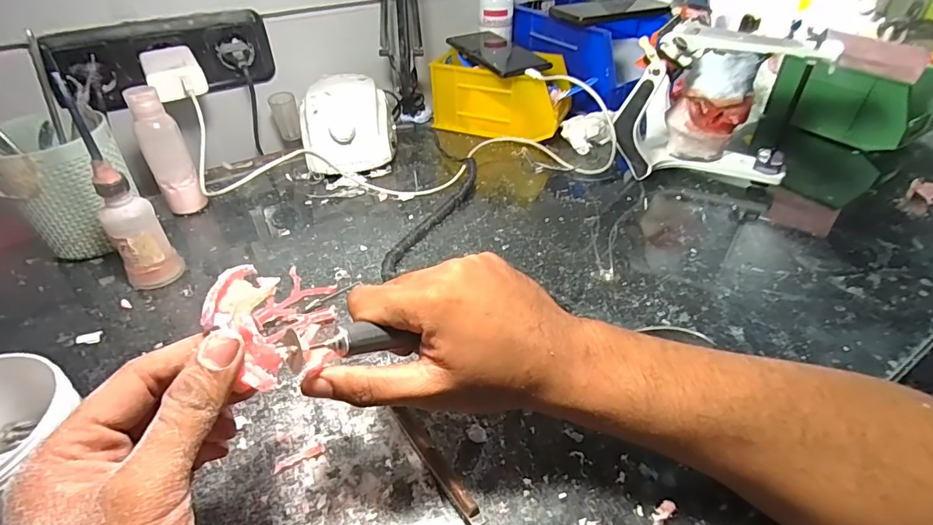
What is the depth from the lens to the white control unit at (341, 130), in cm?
57.6
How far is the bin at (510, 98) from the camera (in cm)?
63.9
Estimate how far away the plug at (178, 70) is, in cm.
49.6
